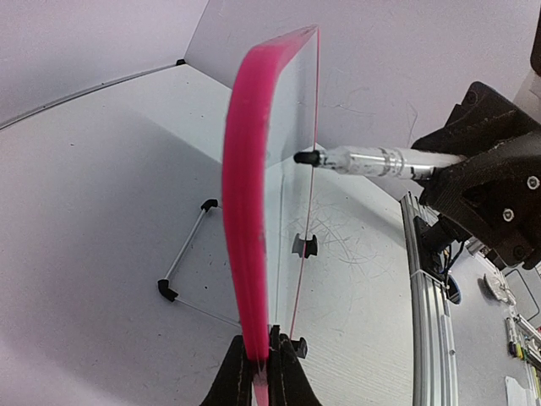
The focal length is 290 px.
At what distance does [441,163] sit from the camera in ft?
0.282

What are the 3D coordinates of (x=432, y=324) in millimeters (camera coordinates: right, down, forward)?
(303, 227, 421)

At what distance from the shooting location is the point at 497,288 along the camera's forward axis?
2.171 ft

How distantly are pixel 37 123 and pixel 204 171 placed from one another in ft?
0.935

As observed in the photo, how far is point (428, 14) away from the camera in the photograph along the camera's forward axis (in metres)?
0.500

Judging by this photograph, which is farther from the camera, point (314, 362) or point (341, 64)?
point (341, 64)

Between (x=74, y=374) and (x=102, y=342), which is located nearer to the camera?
(x=74, y=374)

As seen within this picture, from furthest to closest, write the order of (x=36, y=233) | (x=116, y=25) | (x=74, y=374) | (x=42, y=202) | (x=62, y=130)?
1. (x=116, y=25)
2. (x=62, y=130)
3. (x=42, y=202)
4. (x=36, y=233)
5. (x=74, y=374)

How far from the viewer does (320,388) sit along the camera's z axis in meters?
0.274

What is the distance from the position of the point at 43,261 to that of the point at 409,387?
492mm

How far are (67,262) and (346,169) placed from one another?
0.289 meters

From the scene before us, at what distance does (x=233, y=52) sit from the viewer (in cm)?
70.8

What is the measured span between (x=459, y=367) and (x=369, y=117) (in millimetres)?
607

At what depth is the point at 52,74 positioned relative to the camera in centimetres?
36.2

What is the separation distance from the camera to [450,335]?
0.417m

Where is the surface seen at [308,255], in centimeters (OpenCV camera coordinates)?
(6.7, 8.6, 42.0)

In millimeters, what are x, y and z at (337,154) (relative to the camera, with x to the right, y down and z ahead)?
(20, -11, 73)

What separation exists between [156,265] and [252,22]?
0.638 metres

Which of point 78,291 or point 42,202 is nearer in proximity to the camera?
point 78,291

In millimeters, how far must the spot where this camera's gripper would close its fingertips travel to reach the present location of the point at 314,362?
255

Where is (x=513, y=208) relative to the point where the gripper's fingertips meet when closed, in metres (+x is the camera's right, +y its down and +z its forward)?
(0.118, -0.047, 0.007)

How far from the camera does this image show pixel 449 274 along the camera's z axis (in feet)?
1.863

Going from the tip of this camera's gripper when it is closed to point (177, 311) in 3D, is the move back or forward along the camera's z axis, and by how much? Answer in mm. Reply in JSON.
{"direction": "forward", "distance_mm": 177}

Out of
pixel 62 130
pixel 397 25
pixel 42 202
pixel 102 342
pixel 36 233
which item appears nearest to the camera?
pixel 102 342

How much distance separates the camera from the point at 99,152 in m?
0.365

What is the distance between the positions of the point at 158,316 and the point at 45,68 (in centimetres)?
41.9

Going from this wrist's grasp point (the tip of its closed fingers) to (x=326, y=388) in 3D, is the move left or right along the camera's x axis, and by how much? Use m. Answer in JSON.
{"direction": "right", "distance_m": 0.073}
